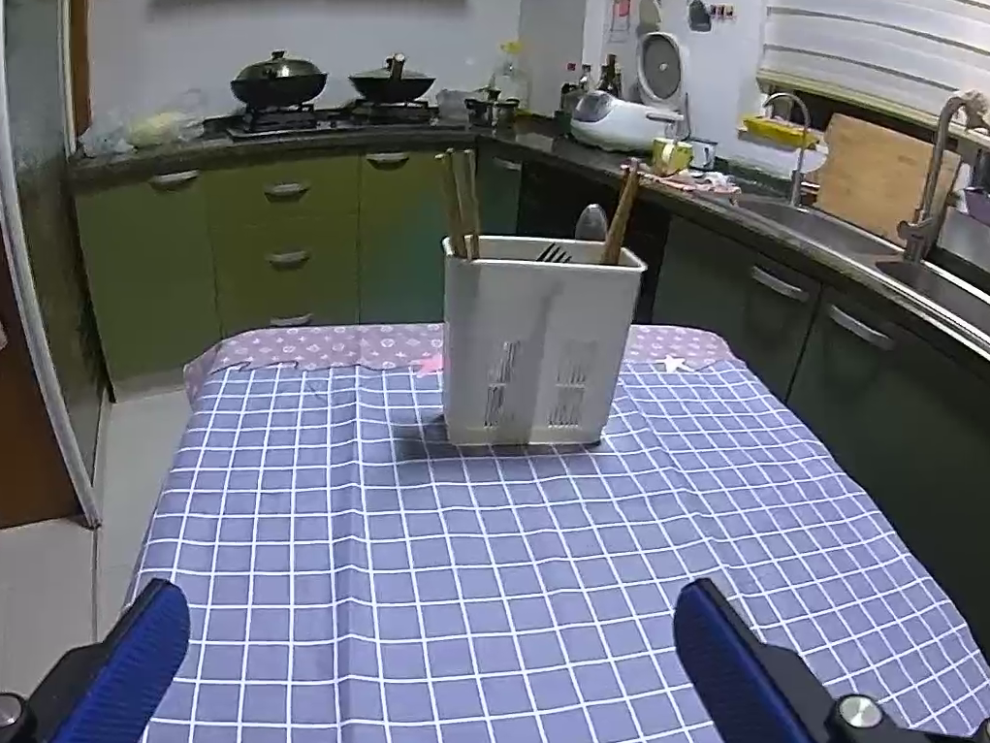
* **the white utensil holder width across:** 0.139 m
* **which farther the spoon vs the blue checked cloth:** the spoon
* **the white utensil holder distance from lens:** 0.431 m
